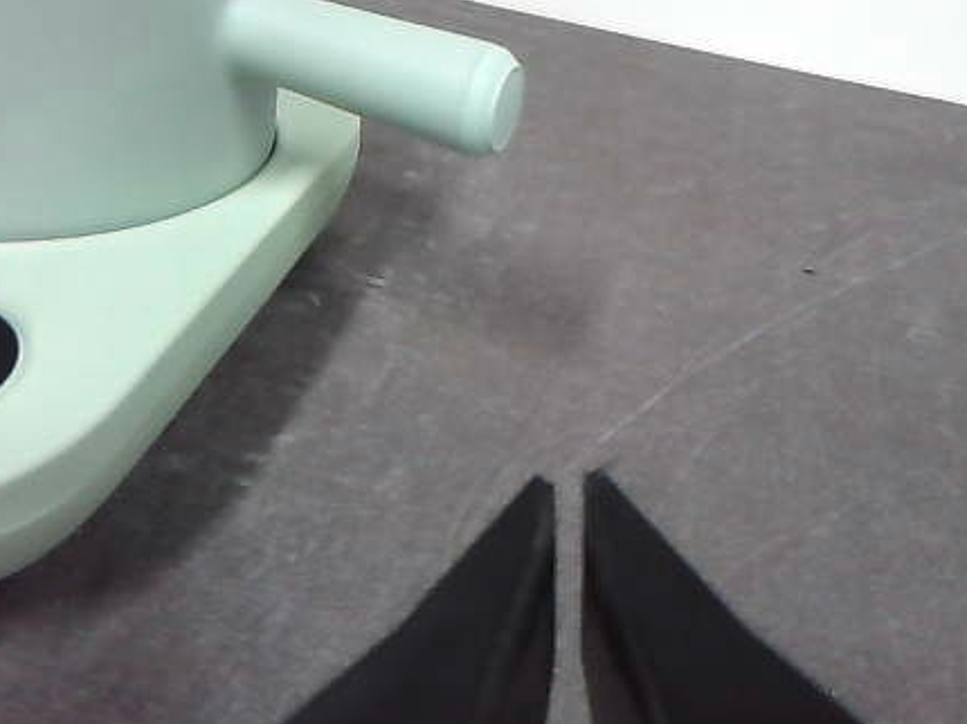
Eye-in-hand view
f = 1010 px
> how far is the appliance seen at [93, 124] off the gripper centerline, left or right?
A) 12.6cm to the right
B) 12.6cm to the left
B
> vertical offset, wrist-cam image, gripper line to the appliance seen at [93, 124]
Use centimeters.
0.9cm up.
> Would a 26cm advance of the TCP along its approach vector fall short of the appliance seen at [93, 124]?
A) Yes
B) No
B
